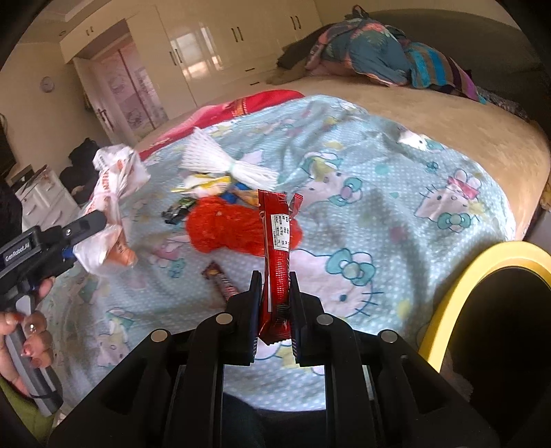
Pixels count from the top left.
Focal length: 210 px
Say which is nearer to the lens: point (130, 83) or the glossy wardrobe doors at (193, 52).
Answer: The glossy wardrobe doors at (193, 52) is closest.
How far is the blanket at (396, 193) from me, looking through this camera? Measure in centimetres.
Answer: It's roughly 22.4 cm from the lens.
Going by depth from the camera, is point (334, 190) the nearer one relative to point (166, 217)? (yes/no)
Answer: Yes
Estimate the camera's range to point (171, 97). Measure in centimetres.
Answer: I'd estimate 205.1 cm.
